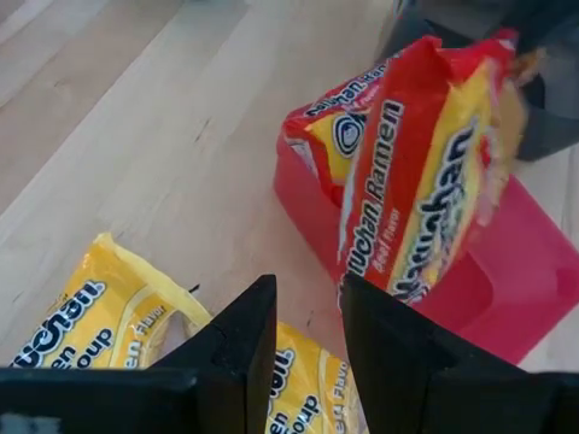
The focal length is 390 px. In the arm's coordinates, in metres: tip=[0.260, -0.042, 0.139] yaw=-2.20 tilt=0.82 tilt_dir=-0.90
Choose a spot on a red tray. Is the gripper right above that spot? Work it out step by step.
Red tray: pixel (515, 283)
Where the gripper would land: (223, 350)
Gap right in the picture ≈ 0.208 m
Gap up in the picture ≈ 0.049 m
Picture right, in the arm's axes = (cos(yaw), sin(yaw)) = (cos(-2.20), sin(-2.20)) = (-0.589, -0.808)
Picture up, in the arm's axes = (-sin(yaw), cos(yaw)) = (0.808, -0.589)
Move = gap right × picture right + gap up × picture up = 0.208 × (-0.589, -0.808) + 0.049 × (0.808, -0.589) = (-0.083, -0.197) m
New position = tip + move = (0.260, -0.042) + (-0.083, -0.197) = (0.177, -0.239) m
Length of the move = √((-0.083)² + (-0.197)²) = 0.214 m
Lined up (within 0.02 m)? 0.214 ≥ 0.02, so no
